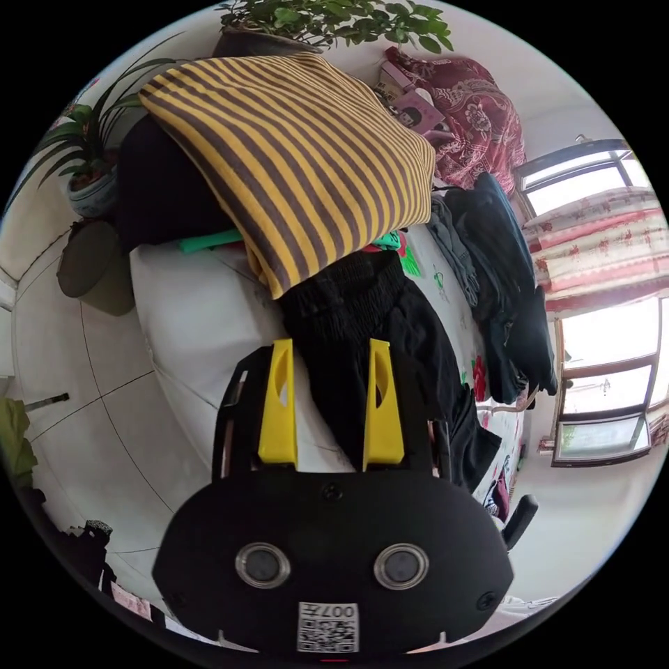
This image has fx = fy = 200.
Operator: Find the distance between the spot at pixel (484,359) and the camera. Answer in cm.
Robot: Maybe 58 cm.
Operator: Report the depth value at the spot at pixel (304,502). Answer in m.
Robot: Estimated at 0.04 m.
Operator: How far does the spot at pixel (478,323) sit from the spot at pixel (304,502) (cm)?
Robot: They're about 75 cm apart.
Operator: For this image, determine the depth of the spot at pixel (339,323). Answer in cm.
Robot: Close to 19 cm.
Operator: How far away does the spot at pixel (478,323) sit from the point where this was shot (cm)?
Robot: Roughly 58 cm.
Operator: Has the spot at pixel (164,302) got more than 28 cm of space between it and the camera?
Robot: No.
